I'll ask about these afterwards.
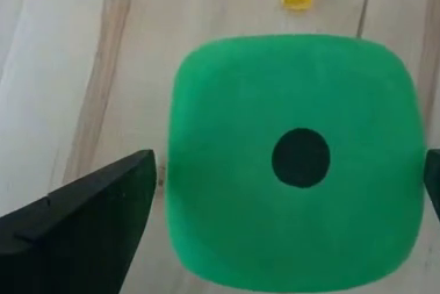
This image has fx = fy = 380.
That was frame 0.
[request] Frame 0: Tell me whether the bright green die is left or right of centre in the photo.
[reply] right
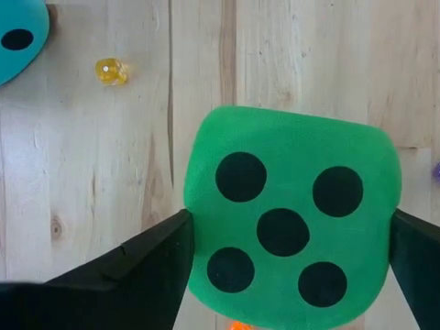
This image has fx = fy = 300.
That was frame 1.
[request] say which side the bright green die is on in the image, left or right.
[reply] right
